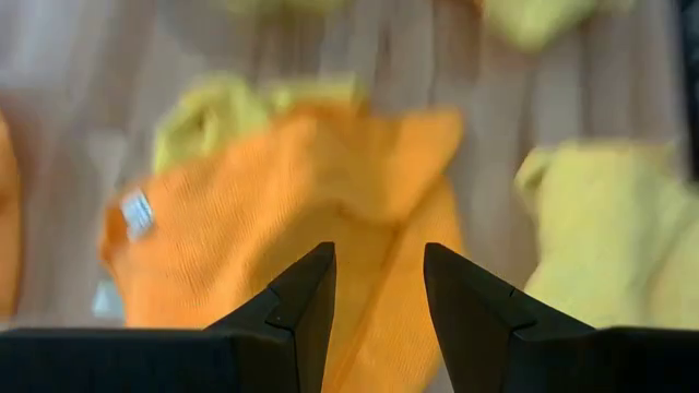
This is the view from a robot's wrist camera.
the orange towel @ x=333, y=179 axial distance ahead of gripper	0.11 metres
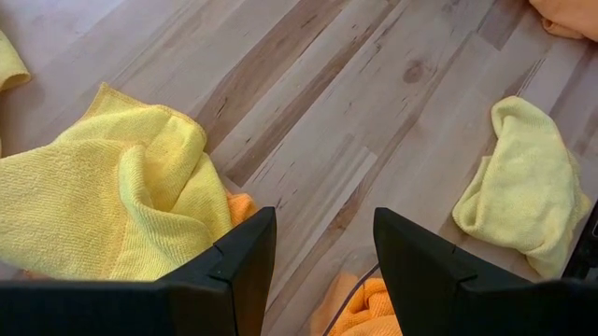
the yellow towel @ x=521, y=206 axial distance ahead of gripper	0.16 metres
